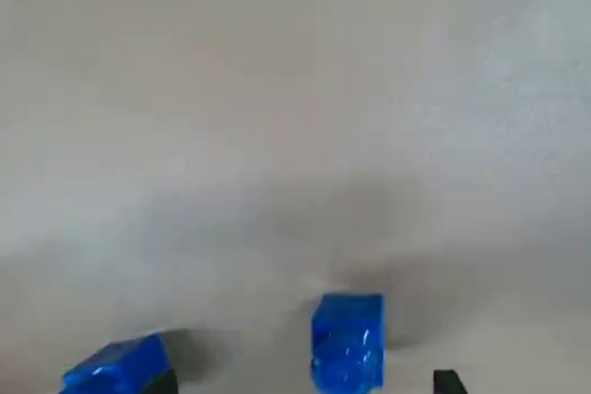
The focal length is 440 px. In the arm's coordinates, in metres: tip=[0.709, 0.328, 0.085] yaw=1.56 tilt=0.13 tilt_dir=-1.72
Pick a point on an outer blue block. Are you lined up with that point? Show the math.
Outer blue block: at (347, 345)
Where the gripper would land: (322, 346)
Error right in the picture ≈ 0.011 m
Error up in the picture ≈ 0.001 m
Picture right, in the arm's axes = (cos(yaw), sin(yaw)) = (cos(1.56), sin(1.56)) = (0.011, 1.000)
Picture up, in the arm's axes = (-sin(yaw), cos(yaw)) = (-1.000, 0.011)
Move = error right · picture right + error up · picture up = 0.011 · (0.011, 1.000) + 0.001 · (-1.000, 0.011) = (-0.001, 0.011) m
Goal = tip + move = (0.709, 0.328) + (-0.001, 0.011) = (0.708, 0.339) m
Distance to move = √((-0.001)² + 0.011²) = 0.011 m
Lined up (within 0.02 m)? 0.011 < 0.02, so yes
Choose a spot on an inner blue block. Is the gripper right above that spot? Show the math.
Inner blue block: at (109, 383)
Where the gripper would land: (322, 346)
Error right in the picture ≈ -0.101 m
Error up in the picture ≈ -0.024 m
Picture right, in the arm's axes = (cos(yaw), sin(yaw)) = (cos(1.56), sin(1.56)) = (0.011, 1.000)
Picture up, in the arm's axes = (-sin(yaw), cos(yaw)) = (-1.000, 0.011)
Move = error right · picture right + error up · picture up = -0.101 · (0.011, 1.000) + (-0.024) · (-1.000, 0.011) = (0.023, -0.101) m
Goal = tip + move = (0.709, 0.328) + (0.023, -0.101) = (0.732, 0.227) m
Distance to move = √(0.023² + (-0.101)²) = 0.104 m
Lined up (within 0.02 m)? 0.104 ≥ 0.02, so no
